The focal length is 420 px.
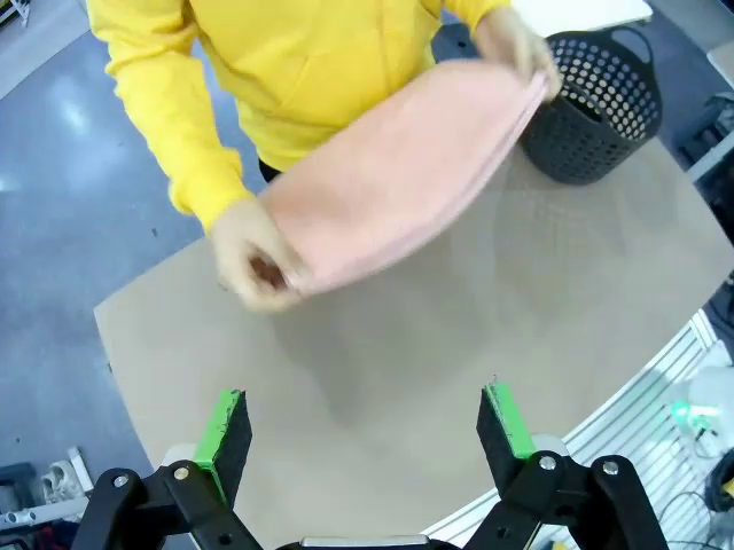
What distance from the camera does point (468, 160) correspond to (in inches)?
18.07

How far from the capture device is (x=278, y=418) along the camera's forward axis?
0.604 metres

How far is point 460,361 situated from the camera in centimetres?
62.1

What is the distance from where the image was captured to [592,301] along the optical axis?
0.641 meters

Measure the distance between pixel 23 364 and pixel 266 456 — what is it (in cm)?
176.9

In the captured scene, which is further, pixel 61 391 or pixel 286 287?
pixel 61 391

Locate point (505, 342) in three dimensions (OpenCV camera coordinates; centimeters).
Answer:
(21.9, 9.5, 62.8)

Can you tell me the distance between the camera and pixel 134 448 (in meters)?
1.406

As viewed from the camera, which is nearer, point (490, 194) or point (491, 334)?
point (491, 334)

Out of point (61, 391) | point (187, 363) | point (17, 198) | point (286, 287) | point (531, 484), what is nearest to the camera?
point (531, 484)

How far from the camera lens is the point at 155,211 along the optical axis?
169.6cm

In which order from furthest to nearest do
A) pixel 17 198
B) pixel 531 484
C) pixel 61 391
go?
pixel 17 198
pixel 61 391
pixel 531 484

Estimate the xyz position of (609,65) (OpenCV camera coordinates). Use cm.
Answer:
(45.0, -40.0, 60.5)

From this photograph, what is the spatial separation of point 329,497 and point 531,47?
0.682m

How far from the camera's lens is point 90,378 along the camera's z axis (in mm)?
1484

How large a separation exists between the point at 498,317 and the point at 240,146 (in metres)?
1.547

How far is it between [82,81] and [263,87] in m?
2.469

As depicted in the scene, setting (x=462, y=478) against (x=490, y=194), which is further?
(x=490, y=194)

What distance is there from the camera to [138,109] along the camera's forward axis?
1.380 feet

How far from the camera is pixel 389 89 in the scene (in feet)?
1.970

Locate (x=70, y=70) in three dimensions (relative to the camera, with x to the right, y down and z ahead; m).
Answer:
(-2.024, -1.447, 2.063)

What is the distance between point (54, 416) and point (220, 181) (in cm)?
176.9

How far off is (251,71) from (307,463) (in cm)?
56.7
